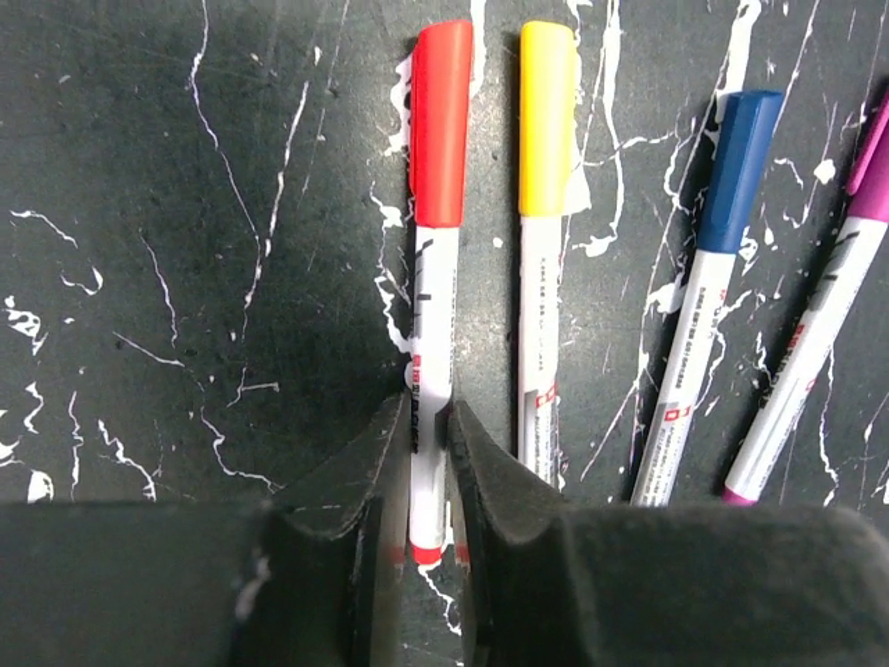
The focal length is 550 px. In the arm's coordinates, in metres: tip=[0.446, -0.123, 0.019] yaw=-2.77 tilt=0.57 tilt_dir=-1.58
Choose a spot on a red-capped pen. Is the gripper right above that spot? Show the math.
Red-capped pen: pixel (439, 264)
Where the gripper would land: (428, 406)
Gap right in the image: about 0.002 m
Gap up in the image: about 0.040 m
Image right, in the arm's axes = (cos(yaw), sin(yaw)) = (cos(-2.77), sin(-2.77)) = (-0.932, -0.363)
Image up, in the arm's axes = (-sin(yaw), cos(yaw)) = (0.363, -0.932)
Move = gap right * image right + gap up * image up = 0.002 * (-0.932, -0.363) + 0.040 * (0.363, -0.932) = (0.013, -0.038) m
Goal = tip + move = (0.446, -0.123) + (0.013, -0.038) = (0.459, -0.161) m
Length of the move = sqrt(0.013^2 + (-0.038)^2) = 0.040 m
Lined up (within 0.02 m)? 0.040 >= 0.02, so no
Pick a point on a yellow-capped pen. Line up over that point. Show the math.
Yellow-capped pen: pixel (545, 167)
Where the gripper would land: (428, 406)
Gap right in the image: about 0.027 m
Gap up in the image: about 0.063 m
Image right, in the arm's axes = (cos(yaw), sin(yaw)) = (cos(-2.77), sin(-2.77)) = (-0.932, -0.363)
Image up, in the arm's axes = (-sin(yaw), cos(yaw)) = (0.363, -0.932)
Move = gap right * image right + gap up * image up = 0.027 * (-0.932, -0.363) + 0.063 * (0.363, -0.932) = (-0.002, -0.069) m
Goal = tip + move = (0.446, -0.123) + (-0.002, -0.069) = (0.444, -0.192) m
Length of the move = sqrt((-0.002)^2 + (-0.069)^2) = 0.069 m
Already lined up (within 0.02 m)? 0.069 >= 0.02, so no
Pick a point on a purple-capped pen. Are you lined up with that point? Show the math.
Purple-capped pen: pixel (849, 278)
Where the gripper would land: (428, 406)
Gap right in the image: about 0.124 m
Gap up in the image: about 0.031 m
Image right, in the arm's axes = (cos(yaw), sin(yaw)) = (cos(-2.77), sin(-2.77)) = (-0.932, -0.363)
Image up, in the arm's axes = (-sin(yaw), cos(yaw)) = (0.363, -0.932)
Move = gap right * image right + gap up * image up = 0.124 * (-0.932, -0.363) + 0.031 * (0.363, -0.932) = (-0.104, -0.074) m
Goal = tip + move = (0.446, -0.123) + (-0.104, -0.074) = (0.342, -0.197) m
Length of the move = sqrt((-0.104)^2 + (-0.074)^2) = 0.128 m
Lined up (within 0.02 m)? 0.128 >= 0.02, so no
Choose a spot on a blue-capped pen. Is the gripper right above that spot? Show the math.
Blue-capped pen: pixel (717, 250)
Where the gripper would land: (428, 406)
Gap right in the image: about 0.077 m
Gap up in the image: about 0.042 m
Image right, in the arm's axes = (cos(yaw), sin(yaw)) = (cos(-2.77), sin(-2.77)) = (-0.932, -0.363)
Image up, in the arm's axes = (-sin(yaw), cos(yaw)) = (0.363, -0.932)
Move = gap right * image right + gap up * image up = 0.077 * (-0.932, -0.363) + 0.042 * (0.363, -0.932) = (-0.057, -0.067) m
Goal = tip + move = (0.446, -0.123) + (-0.057, -0.067) = (0.389, -0.190) m
Length of the move = sqrt((-0.057)^2 + (-0.067)^2) = 0.088 m
Lined up (within 0.02 m)? 0.088 >= 0.02, so no
